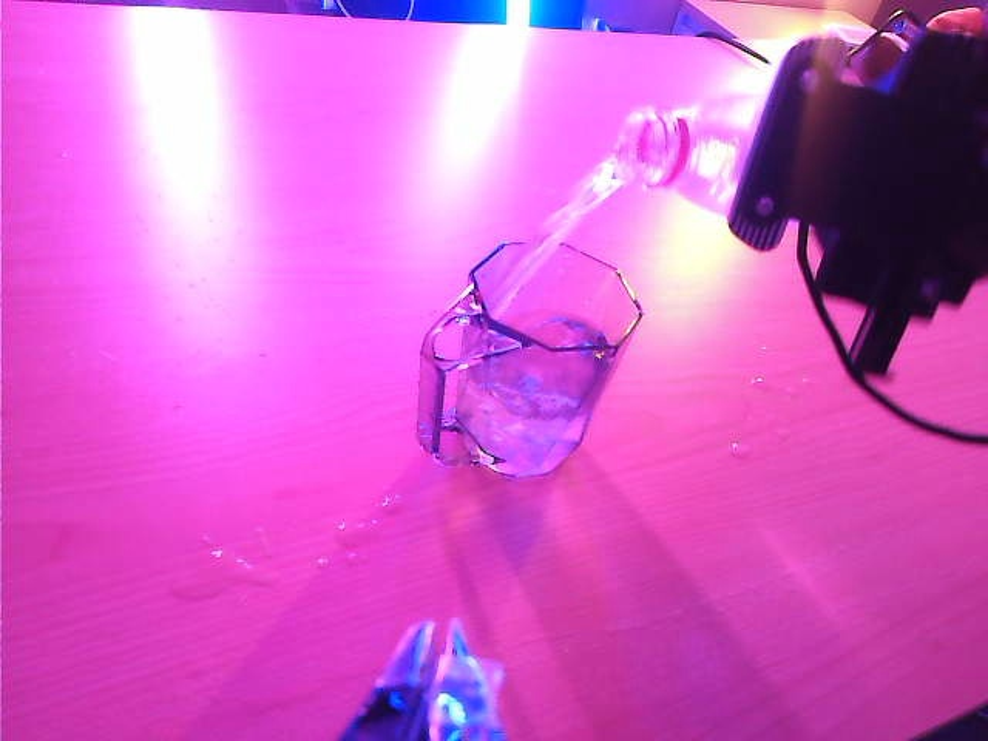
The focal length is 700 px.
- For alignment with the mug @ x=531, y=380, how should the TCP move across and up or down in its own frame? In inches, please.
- Right 1 inch, then down 3 inches
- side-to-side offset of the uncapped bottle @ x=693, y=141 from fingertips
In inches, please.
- Right 4 inches
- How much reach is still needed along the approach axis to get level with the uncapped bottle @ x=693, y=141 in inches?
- 10 inches
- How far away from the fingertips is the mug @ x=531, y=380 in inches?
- 9 inches
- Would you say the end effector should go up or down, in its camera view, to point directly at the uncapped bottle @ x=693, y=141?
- Up
